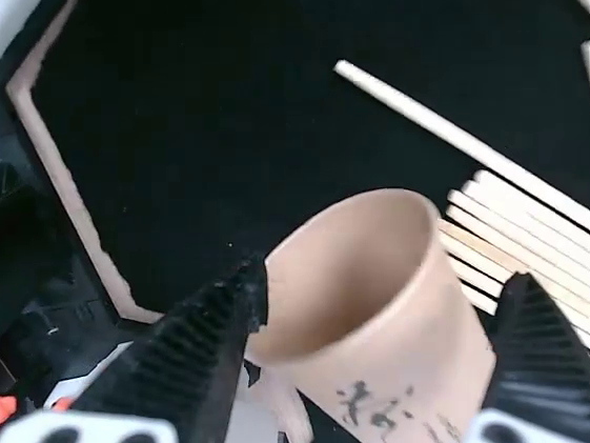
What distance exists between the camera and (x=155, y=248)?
0.627 ft

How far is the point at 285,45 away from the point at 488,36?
67 millimetres

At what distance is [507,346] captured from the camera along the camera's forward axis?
9.8cm

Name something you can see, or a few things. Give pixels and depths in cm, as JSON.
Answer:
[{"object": "chopsticks", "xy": [534, 232], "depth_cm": 18.4}]

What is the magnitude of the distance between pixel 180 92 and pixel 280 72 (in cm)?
3.6

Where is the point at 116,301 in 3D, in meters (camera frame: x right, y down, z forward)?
(-0.075, 0.033, 0.201)

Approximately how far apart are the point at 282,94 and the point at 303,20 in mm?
25

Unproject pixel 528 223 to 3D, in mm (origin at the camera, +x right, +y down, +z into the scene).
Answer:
(89, 1, 182)

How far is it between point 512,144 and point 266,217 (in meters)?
0.09

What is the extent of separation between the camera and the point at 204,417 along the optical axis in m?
0.09

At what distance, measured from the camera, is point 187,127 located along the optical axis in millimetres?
172

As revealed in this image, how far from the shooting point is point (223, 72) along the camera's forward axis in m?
0.16

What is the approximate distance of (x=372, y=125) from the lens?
0.17 m

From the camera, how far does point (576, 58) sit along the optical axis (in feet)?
0.52

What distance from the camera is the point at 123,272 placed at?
0.20m
